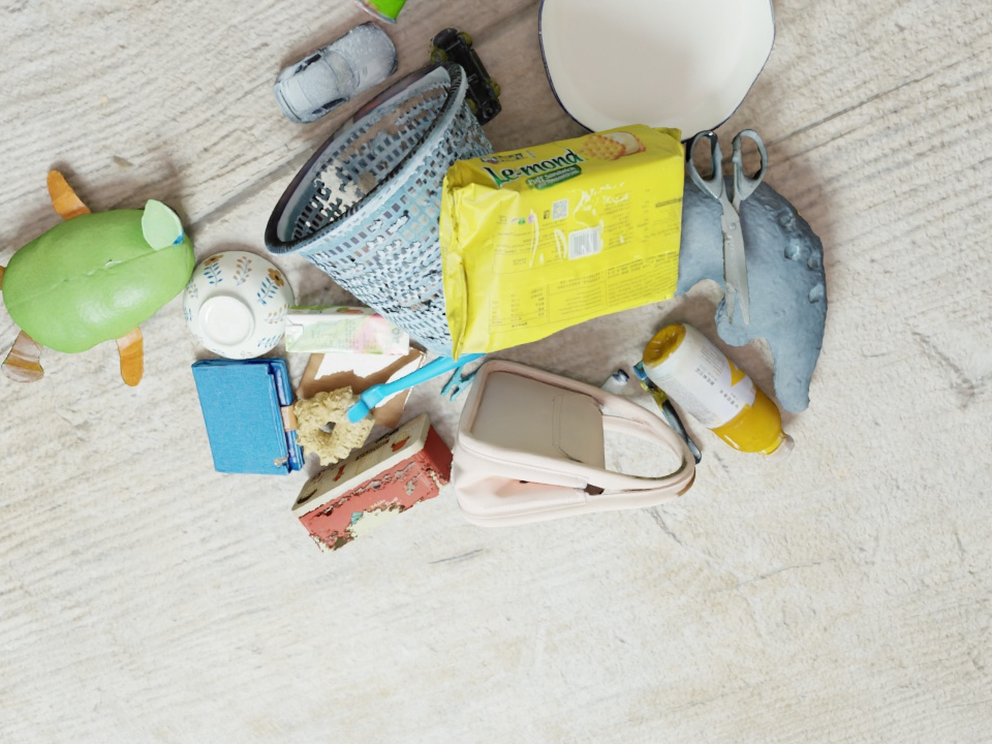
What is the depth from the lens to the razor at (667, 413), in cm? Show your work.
Edge pixels: (634, 364), (701, 456)
Actual span across the line of sight ≈ 12.0 cm
Apparent span = √((701 - 634)² + (456 - 364)²) = 114 px
Focal length ≈ 950 px
Depth = focal length · actual span / apparent span = 950 · 12.0 / 114 = 100.0 cm
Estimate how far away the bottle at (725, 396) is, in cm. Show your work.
Edge pixels: (657, 331), (787, 451)
Actual span across the line of sight ≈ 18.0 cm
Apparent span = √((787 - 657)² + (451 - 331)²) = 177 px
Depth = focal length · actual span / apparent span = 950 · 18.0 / 177 = 96.6 cm
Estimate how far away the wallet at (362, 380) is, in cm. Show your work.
Edge pixels: (296, 390), (410, 390)
Actual span across the line of sight ≈ 12.1 cm
Apparent span = 410 - 296 = 114 px
Depth = focal length · actual span / apparent span = 950 · 12.1 / 114 = 100.8 cm
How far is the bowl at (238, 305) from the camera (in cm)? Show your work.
Edge pixels: (183, 301), (294, 301)
Actual span across the line of sight ≈ 11.3 cm
Apparent span = 294 - 183 = 111 px
Depth = focal length · actual span / apparent span = 950 · 11.3 / 111 = 96.7 cm
